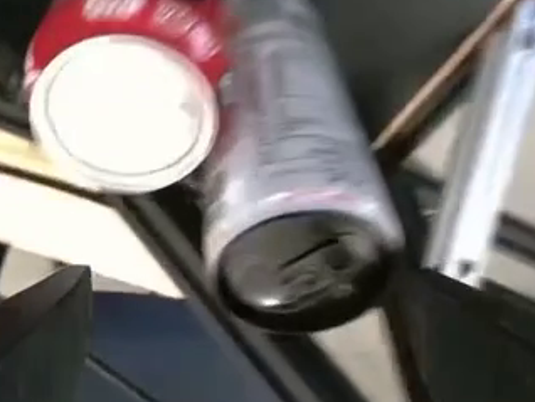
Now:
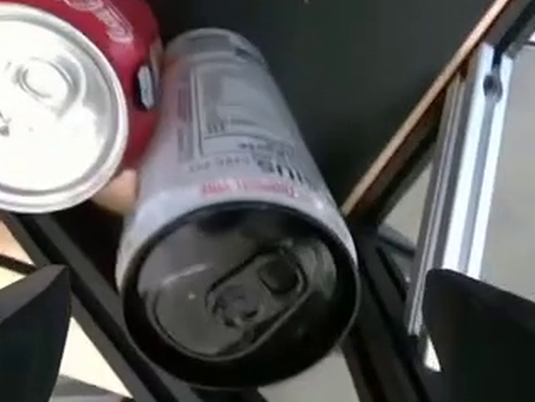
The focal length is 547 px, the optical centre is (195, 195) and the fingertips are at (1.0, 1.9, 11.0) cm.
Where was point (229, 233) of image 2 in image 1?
[299, 230]
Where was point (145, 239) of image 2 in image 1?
[233, 233]
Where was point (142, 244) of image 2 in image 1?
[229, 238]
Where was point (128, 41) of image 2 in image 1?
[213, 53]
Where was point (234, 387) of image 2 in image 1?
[297, 332]
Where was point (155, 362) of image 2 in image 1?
[234, 313]
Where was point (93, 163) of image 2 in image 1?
[182, 154]
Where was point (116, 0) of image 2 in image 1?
[201, 9]
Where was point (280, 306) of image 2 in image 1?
[335, 277]
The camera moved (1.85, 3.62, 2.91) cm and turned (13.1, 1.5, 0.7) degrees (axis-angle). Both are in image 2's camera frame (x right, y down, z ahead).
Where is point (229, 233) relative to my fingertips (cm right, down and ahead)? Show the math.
In image 1: (299, 230)
Lens distortion: small
Corrected for the turn = (299, 230) rotated by (-13.1, -1.5, -0.7) degrees = (289, 358)
Parallax in y = 358 - 233 = 125 px
Pixels from centre = 358 - 195 = 163 px
Depth = (focal length · move down - pixels from centre · move ahead) / parallax = (547 · 3.62 - 163 · 2.91) / 125 = (1980.14 - 474.33) / 125 = 1505.81 / 125 = 12.0 cm
Right of the camera = (x - centre x) · depth / focal length = (229 - 195) · 12.0 / 547 = 0.7 cm
Down from the camera = (y - centre y) · depth / focal length = (233 - 195) · 12.0 / 547 = 0.8 cm
Offset = (right, down, depth) - fingertips = (0.7, 0.8, 12.0) - (1.0, 1.9, 11.0) = (-0.3, -1.1, 1.0) cm
If I closed now, would that point be between the fingertips? maybe
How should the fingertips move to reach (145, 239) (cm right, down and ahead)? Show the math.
In image 1: (233, 233)
Lens distortion: small
Corrected for the turn = (233, 233) rotated by (-13.1, -1.5, -0.7) degrees = (221, 362)
Parallax in y = 362 - 239 = 123 px
Pixels from centre = 362 - 195 = 167 px
Depth = (focal length · move down - pixels from centre · move ahead) / parallax = (547 · 3.62 - 167 · 2.91) / 123 = (1980.14 - 485.97) / 123 = 1494.17 / 123 = 12.1 cm
Right of the camera = (x - centre x) · depth / focal length = (145 - 195) · 12.1 / 547 = -1.1 cm
Down from the camera = (y - centre y) · depth / focal length = (239 - 195) · 12.1 / 547 = 1.0 cm
Offset = (right, down, depth) - fingertips = (-1.1, 1.0, 12.1) - (1.0, 1.9, 11.0) = (-2.1, -0.9, 1.1) cm
If I closed now, would that point be between the fingertips? maybe
